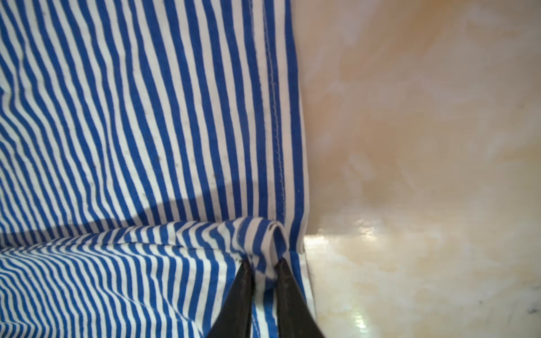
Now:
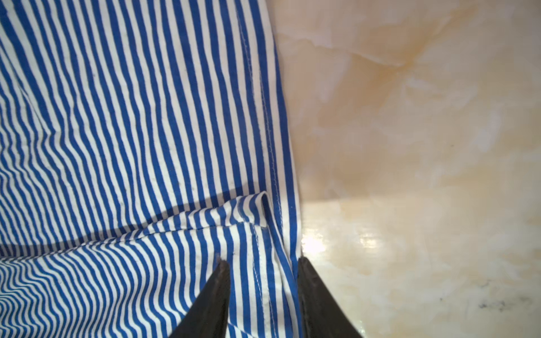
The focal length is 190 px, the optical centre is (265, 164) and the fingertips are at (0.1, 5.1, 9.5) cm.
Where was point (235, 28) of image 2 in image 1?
out of view
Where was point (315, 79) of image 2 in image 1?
[339, 11]
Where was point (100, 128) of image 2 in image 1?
[57, 87]
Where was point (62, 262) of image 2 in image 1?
[25, 260]
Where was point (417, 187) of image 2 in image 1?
[466, 162]
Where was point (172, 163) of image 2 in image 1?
[149, 131]
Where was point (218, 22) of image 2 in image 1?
out of view
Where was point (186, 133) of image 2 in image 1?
[166, 92]
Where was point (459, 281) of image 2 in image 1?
[507, 281]
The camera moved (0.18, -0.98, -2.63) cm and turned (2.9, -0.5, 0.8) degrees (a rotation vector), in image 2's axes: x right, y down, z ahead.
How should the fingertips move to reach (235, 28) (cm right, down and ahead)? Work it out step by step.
In image 1: out of view, so can't triangulate
Depth by eye ≈ 10.6 cm
Right of the camera ≈ -1.6 cm
Down from the camera ≈ -7.1 cm
From the fingertips = (right, down, depth) − fingertips = (-1.6, -7.1, 10.6) − (0.1, 5.1, 9.5) = (-1.7, -12.2, 1.1) cm
Would the fingertips close on that exact spot? no
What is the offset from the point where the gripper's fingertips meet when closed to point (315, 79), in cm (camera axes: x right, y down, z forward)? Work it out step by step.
In image 1: (339, 11)
Lens distortion: small
Without the rotation = (339, 11) rotated by (-2.9, 0.5, -0.8) degrees = (336, 25)
Disparity in y = 25 − 79 = -54 px
Pixels from centre = 25 − 164 = -139 px
Depth = (focal length × move down − pixels from centre × move ahead) ÷ disparity = (190 × (-0.98) − (-139) × (-2.63)) ÷ (-54) = (-186.2 − 365.57) ÷ (-54) = -551.77 ÷ (-54) = 10.2 cm
Right of the camera ≈ 2.7 cm
Down from the camera ≈ -4.3 cm
From the fingertips = (right, down, depth) − fingertips = (2.7, -4.3, 10.2) − (0.1, 5.1, 9.5) = (2.6, -9.4, 0.7) cm
Would the fingertips close on that exact spot? no
